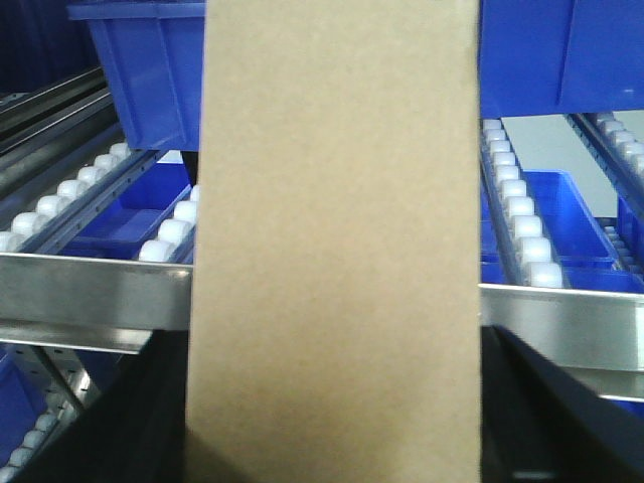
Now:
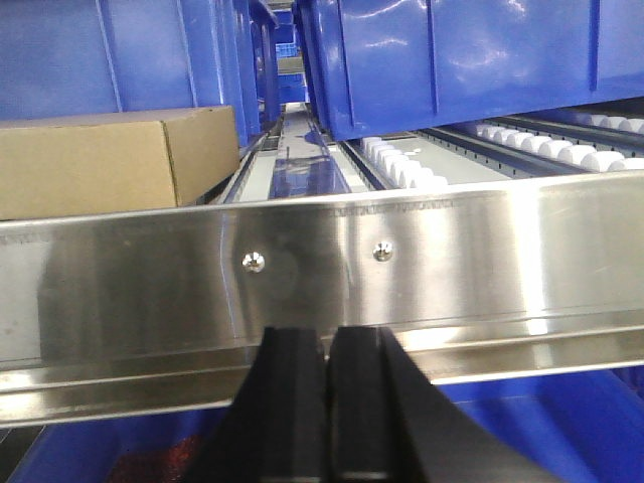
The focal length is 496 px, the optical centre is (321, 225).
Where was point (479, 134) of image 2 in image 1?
[598, 122]
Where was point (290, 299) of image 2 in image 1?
hidden
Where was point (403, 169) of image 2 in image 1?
[509, 195]
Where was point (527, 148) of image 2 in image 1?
[634, 166]
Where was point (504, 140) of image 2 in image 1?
[618, 143]
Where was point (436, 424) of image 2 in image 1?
on the gripper
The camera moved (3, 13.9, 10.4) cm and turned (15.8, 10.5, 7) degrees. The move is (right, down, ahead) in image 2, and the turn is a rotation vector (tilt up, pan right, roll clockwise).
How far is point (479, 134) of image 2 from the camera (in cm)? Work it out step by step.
Same point in image 1: (598, 122)
Lens distortion: small
Without the rotation = (598, 122) rotated by (-15.8, -10.5, -7) degrees = (479, 238)
Parallax in y = 238 − 134 = 104 px
Pixels from centre = 238 − 225 = 13 px
Depth = (focal length × move down − pixels from centre × move ahead) ÷ parallax = (496 × 13.9 − 13 × 10.4) ÷ 104 = (6894.4 − 135.2) ÷ 104 = 6759.2 ÷ 104 = 65.0 cm
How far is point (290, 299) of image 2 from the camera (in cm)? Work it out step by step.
Same point in image 1: hidden, so can't triangulate
Estimated depth ≈ 22.0 cm
